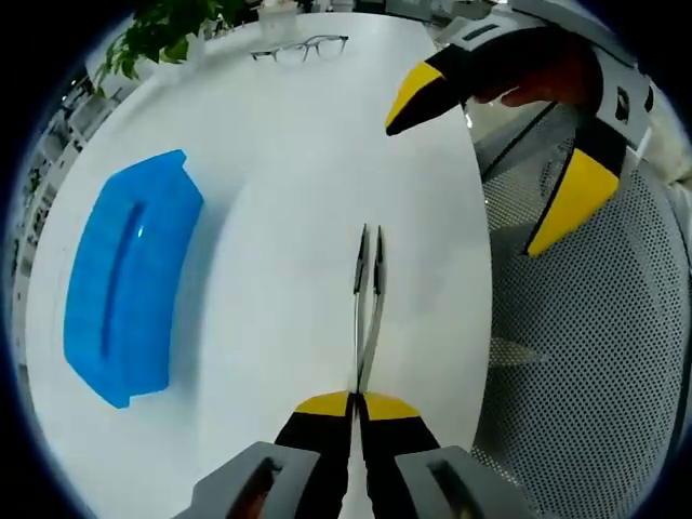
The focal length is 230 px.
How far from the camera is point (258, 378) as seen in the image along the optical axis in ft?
0.39

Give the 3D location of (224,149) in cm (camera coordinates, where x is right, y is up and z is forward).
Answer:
(-13.1, 12.8, 16.4)

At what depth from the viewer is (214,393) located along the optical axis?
0.368ft

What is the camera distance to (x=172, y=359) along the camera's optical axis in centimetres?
11.3

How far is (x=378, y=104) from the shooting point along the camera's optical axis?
19.9 cm

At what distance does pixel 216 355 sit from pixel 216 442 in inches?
2.50

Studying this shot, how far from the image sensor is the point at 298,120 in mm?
180

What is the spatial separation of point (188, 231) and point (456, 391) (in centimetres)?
22.1

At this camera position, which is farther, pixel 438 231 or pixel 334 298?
pixel 438 231

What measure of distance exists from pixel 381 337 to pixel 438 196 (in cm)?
11.8

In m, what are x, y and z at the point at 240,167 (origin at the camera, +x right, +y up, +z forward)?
(-0.103, 0.099, 0.159)

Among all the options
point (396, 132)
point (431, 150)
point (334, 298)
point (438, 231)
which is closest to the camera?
point (396, 132)

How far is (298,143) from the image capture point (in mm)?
170

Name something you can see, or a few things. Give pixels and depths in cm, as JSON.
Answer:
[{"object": "table", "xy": [303, 141], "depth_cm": 17.2}]

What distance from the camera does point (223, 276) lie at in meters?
0.13

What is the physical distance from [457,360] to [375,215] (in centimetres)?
11.3

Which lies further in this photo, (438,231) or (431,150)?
(431,150)

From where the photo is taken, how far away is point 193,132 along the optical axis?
172mm
